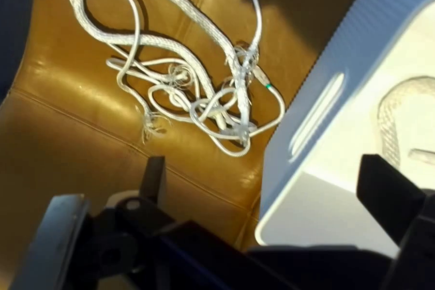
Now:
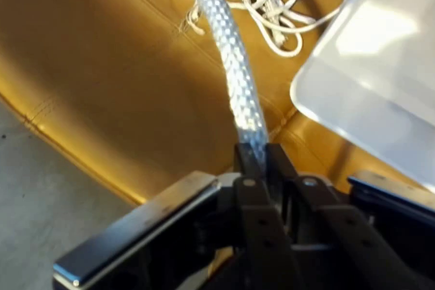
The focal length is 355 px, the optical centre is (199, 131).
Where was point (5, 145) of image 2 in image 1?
out of view
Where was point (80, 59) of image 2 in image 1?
hidden
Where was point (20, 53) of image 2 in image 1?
out of view
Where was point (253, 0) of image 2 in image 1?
[198, 112]
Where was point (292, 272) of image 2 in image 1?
on the gripper
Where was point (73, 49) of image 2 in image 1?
[43, 218]
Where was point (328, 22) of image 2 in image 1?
[268, 126]
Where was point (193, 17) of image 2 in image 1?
[145, 134]
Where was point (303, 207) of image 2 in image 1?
on the gripper
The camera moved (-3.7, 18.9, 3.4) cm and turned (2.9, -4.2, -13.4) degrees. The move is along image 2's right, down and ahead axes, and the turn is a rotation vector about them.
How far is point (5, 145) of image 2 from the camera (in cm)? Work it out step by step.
In image 1: out of view, so can't triangulate
Depth by eye ≈ 46.7 cm
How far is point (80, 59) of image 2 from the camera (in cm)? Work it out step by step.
In image 1: hidden, so can't triangulate
Depth by eye ≈ 42.8 cm
